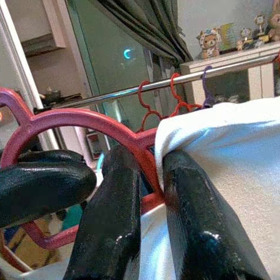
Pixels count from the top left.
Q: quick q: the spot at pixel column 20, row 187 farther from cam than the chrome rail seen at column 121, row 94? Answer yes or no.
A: No.
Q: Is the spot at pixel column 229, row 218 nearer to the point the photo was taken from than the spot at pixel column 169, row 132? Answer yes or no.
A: Yes.
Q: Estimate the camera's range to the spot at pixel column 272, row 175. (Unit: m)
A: 0.100 m.
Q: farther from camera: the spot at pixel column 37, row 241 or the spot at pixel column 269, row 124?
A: The spot at pixel column 37, row 241.
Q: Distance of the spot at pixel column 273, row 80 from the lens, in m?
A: 1.076 m.
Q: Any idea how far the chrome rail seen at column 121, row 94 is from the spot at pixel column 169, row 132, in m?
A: 0.595 m.
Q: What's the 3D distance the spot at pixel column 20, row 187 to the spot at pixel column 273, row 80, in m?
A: 1.210 m.
